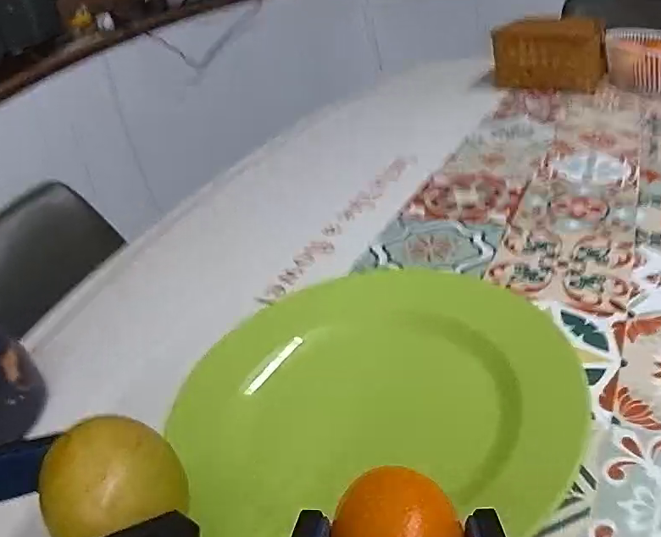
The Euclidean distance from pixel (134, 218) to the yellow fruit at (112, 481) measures 42 in.
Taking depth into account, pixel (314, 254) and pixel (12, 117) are 31 in apart.
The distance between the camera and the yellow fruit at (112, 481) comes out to 5 in.
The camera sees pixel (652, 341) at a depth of 10 in.
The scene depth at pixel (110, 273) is 20 in.
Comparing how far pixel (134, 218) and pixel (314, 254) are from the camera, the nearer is pixel (314, 254).
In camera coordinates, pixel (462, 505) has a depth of 8 in.
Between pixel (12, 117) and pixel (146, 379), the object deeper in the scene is pixel (12, 117).
